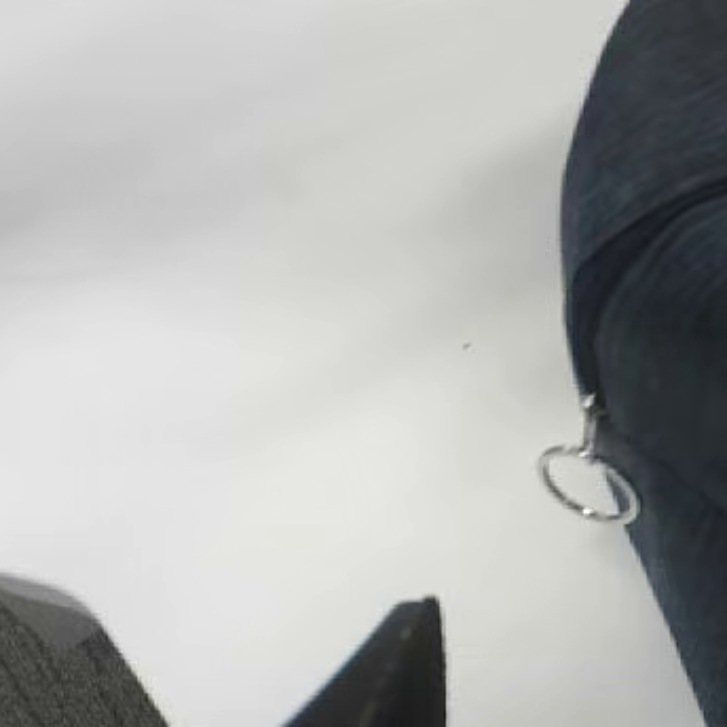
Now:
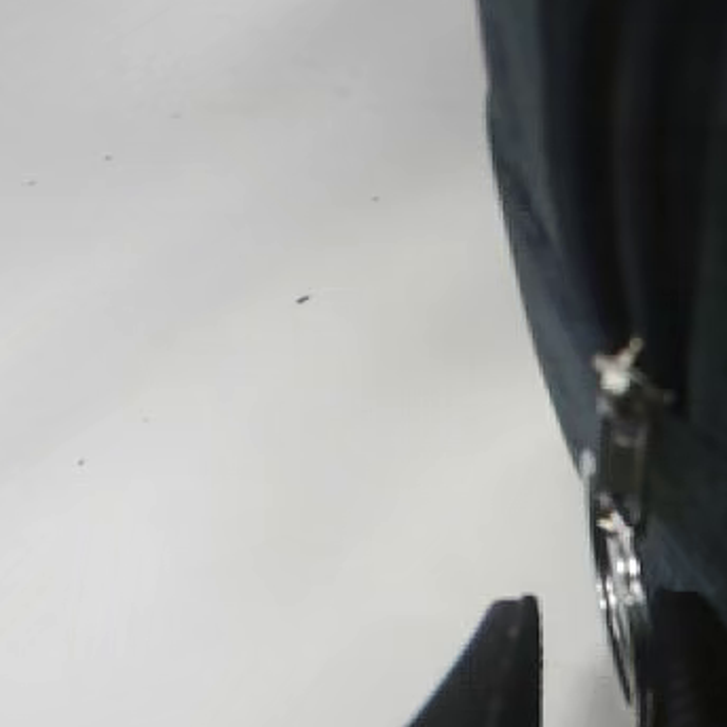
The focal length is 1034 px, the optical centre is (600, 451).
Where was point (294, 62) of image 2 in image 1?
[488, 195]
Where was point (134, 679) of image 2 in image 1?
[370, 528]
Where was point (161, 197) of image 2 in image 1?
[402, 271]
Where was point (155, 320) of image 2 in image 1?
[393, 343]
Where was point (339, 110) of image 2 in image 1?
[510, 230]
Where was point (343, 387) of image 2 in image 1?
[492, 395]
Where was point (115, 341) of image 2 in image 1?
[370, 352]
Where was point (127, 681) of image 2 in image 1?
[366, 528]
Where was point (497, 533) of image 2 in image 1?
[563, 483]
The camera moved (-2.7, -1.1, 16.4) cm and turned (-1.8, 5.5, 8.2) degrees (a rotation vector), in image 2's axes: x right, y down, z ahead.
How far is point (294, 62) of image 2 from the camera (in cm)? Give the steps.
Match in image 1: (488, 195)
Lens distortion: small
With the camera's turn undone = (488, 195) rotated by (1.8, -5.5, -8.2) degrees = (346, 182)
Disparity in y = 182 − 62 = 120 px
Pixels from centre = 182 − 451 = -269 px
Depth = (focal length × move down − pixels from centre × move ahead) / disparity = (1034 × (-1.1) − (-269) × 16.4) / 120 = (-1137.4 − (-4411.6)) / 120 = 3274.2 / 120 = 27.3 cm
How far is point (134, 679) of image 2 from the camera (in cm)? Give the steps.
Match in image 1: (370, 528)
Lens distortion: small
With the camera's turn undone = (370, 528) rotated by (1.8, -5.5, -8.2) degrees = (276, 537)
Disparity in x = 276 − 134 = 142 px
Pixels from centre = 276 − 600 = -324 px
Depth = (focal length × move right − pixels from centre × move ahead) / disparity = (1034 × (-2.7) − (-324) × 16.4) / 142 = (-2791.8 − (-5313.6)) / 142 = 2521.8 / 142 = 17.8 cm
